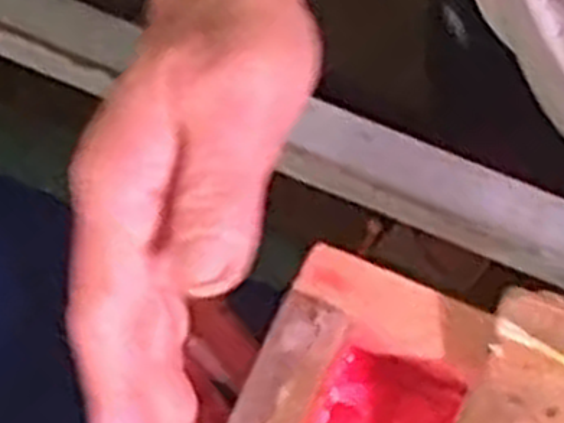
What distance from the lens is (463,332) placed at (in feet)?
1.255

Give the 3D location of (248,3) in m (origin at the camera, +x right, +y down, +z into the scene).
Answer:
(-0.010, -0.065, 0.372)

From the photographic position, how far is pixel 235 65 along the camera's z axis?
354mm

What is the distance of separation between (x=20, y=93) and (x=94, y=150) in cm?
20.9

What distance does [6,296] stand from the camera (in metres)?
0.534

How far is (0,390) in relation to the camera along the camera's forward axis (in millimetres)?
526

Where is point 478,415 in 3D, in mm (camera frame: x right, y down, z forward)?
(64, 67, 371)

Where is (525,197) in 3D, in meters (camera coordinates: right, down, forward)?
(0.112, -0.007, 0.522)

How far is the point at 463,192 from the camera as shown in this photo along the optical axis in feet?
1.695

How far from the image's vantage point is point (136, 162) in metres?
0.361

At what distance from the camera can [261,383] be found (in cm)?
37.6

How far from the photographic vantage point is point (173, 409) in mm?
377

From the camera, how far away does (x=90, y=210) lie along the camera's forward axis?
363mm
